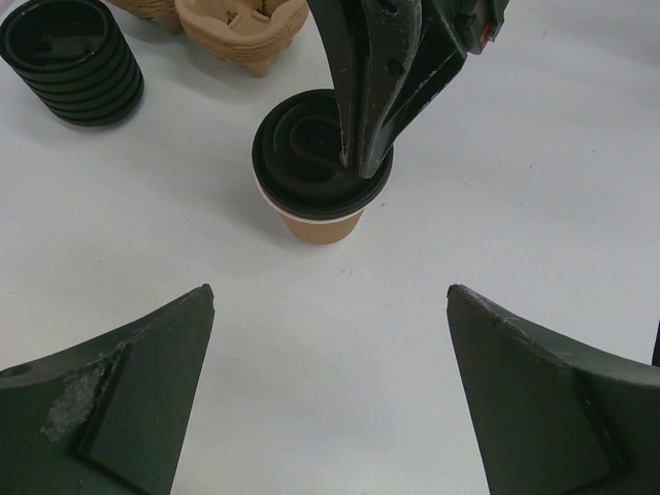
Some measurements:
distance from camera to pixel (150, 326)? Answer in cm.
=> approx. 10.5 cm
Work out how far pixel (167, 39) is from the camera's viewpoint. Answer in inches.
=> approx. 16.3 in
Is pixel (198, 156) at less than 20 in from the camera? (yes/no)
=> yes
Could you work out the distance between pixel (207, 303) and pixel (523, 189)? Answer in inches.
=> approx. 12.5 in
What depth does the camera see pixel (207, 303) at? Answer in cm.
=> approx. 14.8 cm
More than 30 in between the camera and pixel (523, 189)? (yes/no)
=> no
